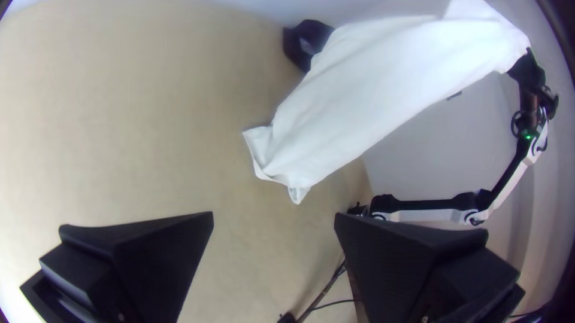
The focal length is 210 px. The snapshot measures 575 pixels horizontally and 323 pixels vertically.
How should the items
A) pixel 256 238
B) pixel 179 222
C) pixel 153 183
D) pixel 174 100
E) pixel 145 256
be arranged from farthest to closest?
pixel 256 238
pixel 174 100
pixel 153 183
pixel 179 222
pixel 145 256

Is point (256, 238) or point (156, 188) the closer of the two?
point (156, 188)

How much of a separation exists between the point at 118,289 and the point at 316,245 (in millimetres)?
444

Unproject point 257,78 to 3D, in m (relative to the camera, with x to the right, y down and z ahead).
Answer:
(-0.034, -0.200, 0.442)

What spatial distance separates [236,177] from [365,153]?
61.0 centimetres

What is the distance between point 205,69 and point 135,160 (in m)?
0.22

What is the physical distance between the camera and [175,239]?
0.226ft

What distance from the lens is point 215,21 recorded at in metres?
0.40

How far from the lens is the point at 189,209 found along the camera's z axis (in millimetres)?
264

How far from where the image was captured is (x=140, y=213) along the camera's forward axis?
8.46 inches

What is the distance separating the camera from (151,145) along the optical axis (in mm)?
247

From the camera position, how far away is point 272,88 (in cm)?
47.0

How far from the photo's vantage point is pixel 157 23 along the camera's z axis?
283 mm

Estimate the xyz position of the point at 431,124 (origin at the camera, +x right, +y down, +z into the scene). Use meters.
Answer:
(0.570, -0.146, 0.572)

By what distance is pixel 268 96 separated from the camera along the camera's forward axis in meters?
0.45

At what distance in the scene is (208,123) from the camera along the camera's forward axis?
0.32 metres

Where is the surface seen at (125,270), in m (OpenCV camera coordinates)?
(-0.041, 0.029, 0.041)

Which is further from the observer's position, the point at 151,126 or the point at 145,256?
the point at 151,126

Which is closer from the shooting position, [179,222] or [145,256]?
[145,256]

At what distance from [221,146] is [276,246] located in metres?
0.20

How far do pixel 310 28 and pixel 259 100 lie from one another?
1.028ft

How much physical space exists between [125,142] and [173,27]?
10.21 inches

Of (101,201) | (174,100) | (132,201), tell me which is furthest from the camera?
(174,100)
